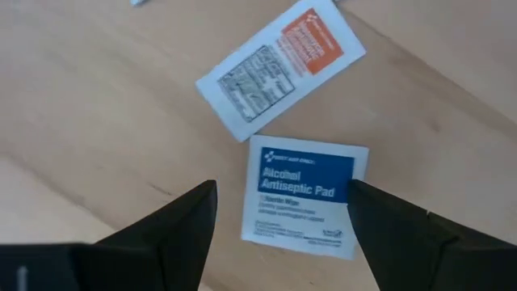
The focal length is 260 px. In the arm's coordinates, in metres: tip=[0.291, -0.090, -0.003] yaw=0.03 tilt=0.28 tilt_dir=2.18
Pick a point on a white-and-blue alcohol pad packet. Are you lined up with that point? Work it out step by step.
White-and-blue alcohol pad packet: at (303, 198)
Where the gripper would land: (285, 189)
Error right in the image ≈ 0.008 m
Error up in the image ≈ -0.004 m
Image right, in the arm's axes = (cos(yaw), sin(yaw)) = (cos(0.03), sin(0.03)) = (1.000, 0.030)
Image up, in the arm's axes = (-sin(yaw), cos(yaw)) = (-0.030, 1.000)
Move = error right × image right + error up × image up = 0.008 × (1.000, 0.030) + (-0.004) × (-0.030, 1.000) = (0.008, -0.004) m
New position = tip + move = (0.291, -0.090) + (0.008, -0.004) = (0.299, -0.094) m
Distance to move = √(0.008² + (-0.004)²) = 0.009 m
Lined up (within 0.02 m)? 0.009 < 0.02, so yes
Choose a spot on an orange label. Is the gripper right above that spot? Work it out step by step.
Orange label: at (312, 40)
Where the gripper would land: (285, 189)
Error right in the image ≈ 0.011 m
Error up in the image ≈ 0.062 m
Image right, in the arm's axes = (cos(yaw), sin(yaw)) = (cos(0.03), sin(0.03)) = (1.000, 0.030)
Image up, in the arm's axes = (-sin(yaw), cos(yaw)) = (-0.030, 1.000)
Move = error right × image right + error up × image up = 0.011 × (1.000, 0.030) + 0.062 × (-0.030, 1.000) = (0.009, 0.062) m
New position = tip + move = (0.291, -0.090) + (0.009, 0.062) = (0.300, -0.028) m
Distance to move = √(0.009² + 0.062²) = 0.063 m
Lined up (within 0.02 m)? 0.063 ≥ 0.02, so no
